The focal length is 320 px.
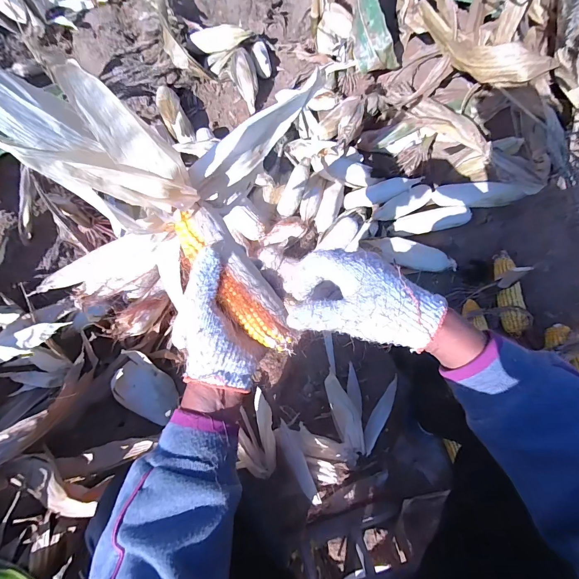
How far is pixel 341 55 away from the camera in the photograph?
0.946 m

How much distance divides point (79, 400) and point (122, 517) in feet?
1.726

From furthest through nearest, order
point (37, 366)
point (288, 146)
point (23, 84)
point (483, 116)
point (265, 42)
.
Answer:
point (265, 42)
point (288, 146)
point (483, 116)
point (37, 366)
point (23, 84)

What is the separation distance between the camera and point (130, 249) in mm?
369

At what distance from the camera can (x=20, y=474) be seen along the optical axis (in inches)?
22.34

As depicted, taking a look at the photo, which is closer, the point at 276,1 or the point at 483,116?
the point at 483,116

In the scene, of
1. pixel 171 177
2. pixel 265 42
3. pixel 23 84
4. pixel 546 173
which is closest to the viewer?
pixel 23 84

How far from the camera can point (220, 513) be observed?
0.265m

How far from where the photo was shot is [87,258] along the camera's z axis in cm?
36.8

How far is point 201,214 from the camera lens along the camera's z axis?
31.7 cm

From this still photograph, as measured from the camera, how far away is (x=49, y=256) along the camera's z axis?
810 mm

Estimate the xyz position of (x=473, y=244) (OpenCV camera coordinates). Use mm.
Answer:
(463, -113, 815)

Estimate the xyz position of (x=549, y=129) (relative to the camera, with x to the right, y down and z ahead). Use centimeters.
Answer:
(45.8, -28.1, 57.0)

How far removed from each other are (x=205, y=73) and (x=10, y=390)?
1.030 meters

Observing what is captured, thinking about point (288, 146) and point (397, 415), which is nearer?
point (397, 415)

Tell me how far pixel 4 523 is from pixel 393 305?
0.720 metres

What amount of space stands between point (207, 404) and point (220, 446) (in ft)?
0.122

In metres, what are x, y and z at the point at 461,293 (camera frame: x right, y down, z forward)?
(0.413, 0.010, 0.776)

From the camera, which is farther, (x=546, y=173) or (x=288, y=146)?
(x=288, y=146)

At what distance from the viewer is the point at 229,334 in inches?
11.90

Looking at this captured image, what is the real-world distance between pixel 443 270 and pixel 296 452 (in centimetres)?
54.4

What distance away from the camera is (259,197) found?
84.4 cm

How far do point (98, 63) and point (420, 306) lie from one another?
1357 millimetres
